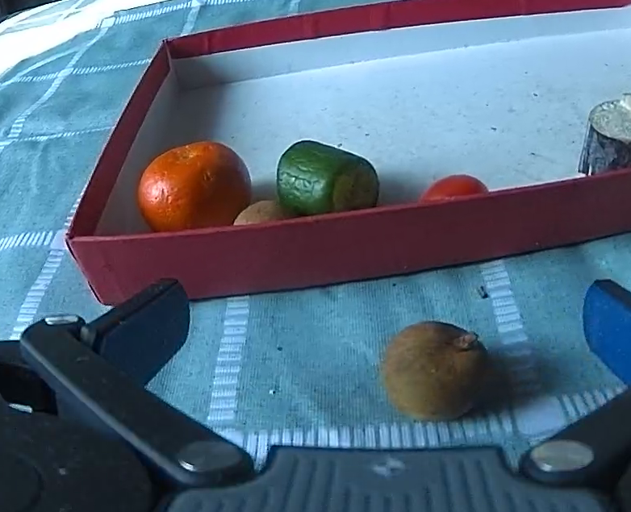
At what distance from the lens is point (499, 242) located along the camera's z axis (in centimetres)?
19.7

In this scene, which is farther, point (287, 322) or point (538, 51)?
point (538, 51)

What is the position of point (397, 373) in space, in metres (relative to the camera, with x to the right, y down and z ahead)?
(0.021, 0.032, 0.157)

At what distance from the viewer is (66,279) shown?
236 mm

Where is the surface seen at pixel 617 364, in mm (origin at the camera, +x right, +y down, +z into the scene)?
(62, 25, 114)

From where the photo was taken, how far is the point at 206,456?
68 millimetres

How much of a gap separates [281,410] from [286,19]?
0.24 metres

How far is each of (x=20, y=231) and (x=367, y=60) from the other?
0.706ft

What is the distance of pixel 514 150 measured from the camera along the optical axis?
252mm

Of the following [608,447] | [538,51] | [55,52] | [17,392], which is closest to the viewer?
[608,447]

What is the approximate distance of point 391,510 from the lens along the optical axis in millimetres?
58

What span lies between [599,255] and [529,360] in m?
0.05

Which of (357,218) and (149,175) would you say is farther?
(149,175)

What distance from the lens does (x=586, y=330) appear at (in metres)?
0.13

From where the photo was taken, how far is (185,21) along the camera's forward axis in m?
0.47

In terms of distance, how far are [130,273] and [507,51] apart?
9.66 inches

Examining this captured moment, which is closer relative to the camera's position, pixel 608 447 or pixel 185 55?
pixel 608 447

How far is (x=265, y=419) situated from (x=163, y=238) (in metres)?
0.07

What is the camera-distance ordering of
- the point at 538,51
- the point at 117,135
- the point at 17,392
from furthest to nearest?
1. the point at 538,51
2. the point at 117,135
3. the point at 17,392

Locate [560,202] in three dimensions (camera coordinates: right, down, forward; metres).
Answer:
(0.079, -0.016, 0.184)

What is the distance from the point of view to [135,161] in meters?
0.27

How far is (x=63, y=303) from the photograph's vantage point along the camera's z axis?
22.6 centimetres

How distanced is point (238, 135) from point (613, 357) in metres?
0.22
